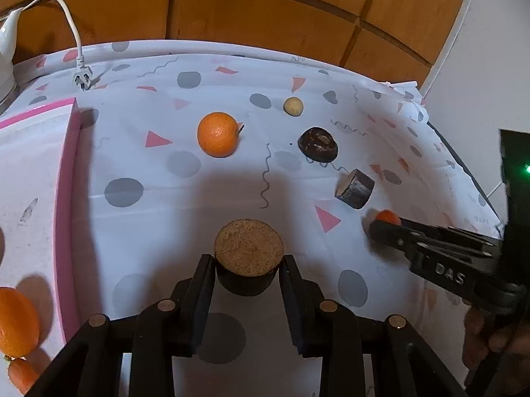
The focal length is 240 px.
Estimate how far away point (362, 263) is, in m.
0.171
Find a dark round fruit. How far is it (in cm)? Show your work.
Position in the image: (316, 143)
Edges: (304, 131), (333, 160)
Apparent span = √((333 - 304)² + (160 - 131)²) = 41 px
Actual span ≈ 4.3 cm
Depth = focal length × actual span / apparent span = 240 × 4.3 / 41 = 25.2 cm
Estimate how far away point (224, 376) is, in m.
0.101
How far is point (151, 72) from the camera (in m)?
0.292
